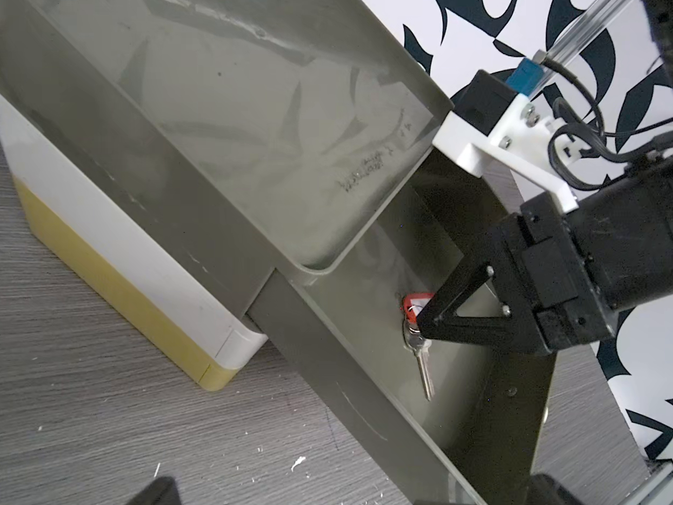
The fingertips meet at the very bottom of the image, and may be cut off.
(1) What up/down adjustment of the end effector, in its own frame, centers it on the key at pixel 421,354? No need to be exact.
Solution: It's 6 centimeters down.
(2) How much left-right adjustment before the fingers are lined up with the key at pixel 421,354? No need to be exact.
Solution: 5 centimeters right, roughly.
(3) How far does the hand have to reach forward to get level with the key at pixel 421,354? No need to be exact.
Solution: Roughly 14 centimeters.
